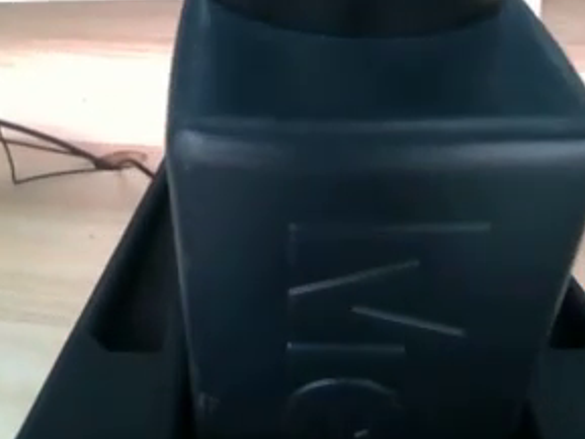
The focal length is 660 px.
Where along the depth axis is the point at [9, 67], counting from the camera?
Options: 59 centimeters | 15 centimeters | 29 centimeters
59 centimeters
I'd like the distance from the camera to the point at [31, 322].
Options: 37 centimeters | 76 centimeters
37 centimeters
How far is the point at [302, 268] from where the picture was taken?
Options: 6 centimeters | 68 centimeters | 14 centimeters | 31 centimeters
6 centimeters
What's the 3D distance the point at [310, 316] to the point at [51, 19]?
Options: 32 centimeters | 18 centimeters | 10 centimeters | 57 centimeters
57 centimeters
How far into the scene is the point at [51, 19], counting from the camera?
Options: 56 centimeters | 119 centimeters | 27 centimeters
56 centimeters
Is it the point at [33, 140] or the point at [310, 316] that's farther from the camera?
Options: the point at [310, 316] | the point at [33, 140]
the point at [33, 140]
